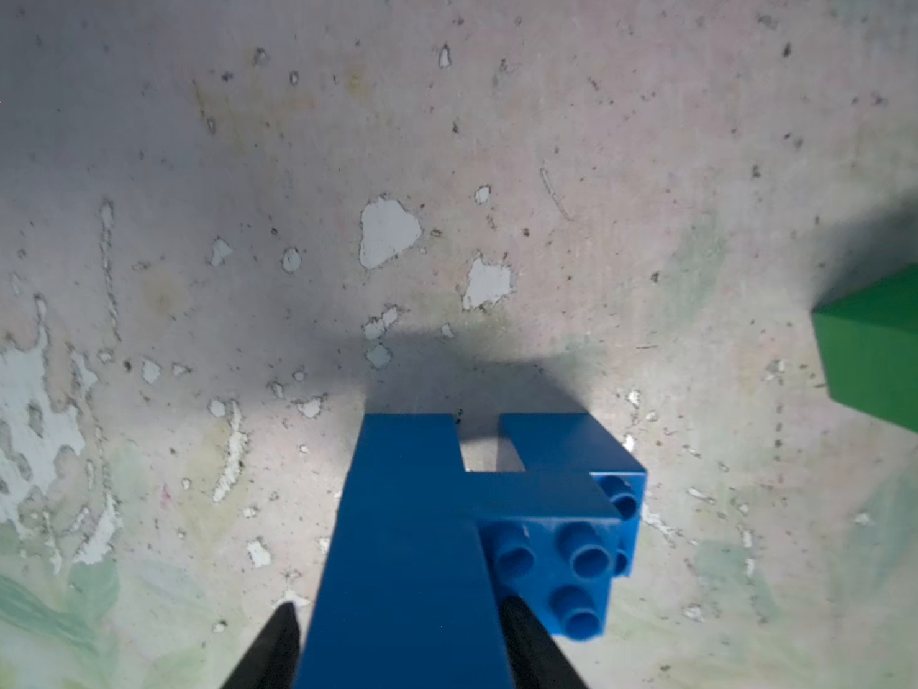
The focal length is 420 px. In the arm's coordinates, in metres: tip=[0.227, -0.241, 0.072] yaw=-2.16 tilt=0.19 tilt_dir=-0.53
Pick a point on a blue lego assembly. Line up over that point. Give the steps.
Blue lego assembly: at (447, 537)
Where the gripper would land: (401, 466)
Offset right in the picture ~ 0.011 m
Offset up in the picture ~ 0.020 m, ignoring height (the point only appears below the landing spot because of the viewpoint)
Picture right, in the arm's axes = (cos(yaw), sin(yaw)) = (cos(-2.16), sin(-2.16)) = (-0.556, -0.831)
Picture up, in the arm's axes = (-sin(yaw), cos(yaw)) = (0.831, -0.556)
Move = offset right * picture right + offset up * picture up = 0.011 * (-0.556, -0.831) + 0.020 * (0.831, -0.556) = (0.011, -0.020) m
New position = tip + move = (0.227, -0.241) + (0.011, -0.020) = (0.238, -0.261) m
Length of the move = sqrt(0.011**2 + (-0.020)**2) = 0.023 m
Already lined up (within 0.02 m)? 0.023 >= 0.02, so no
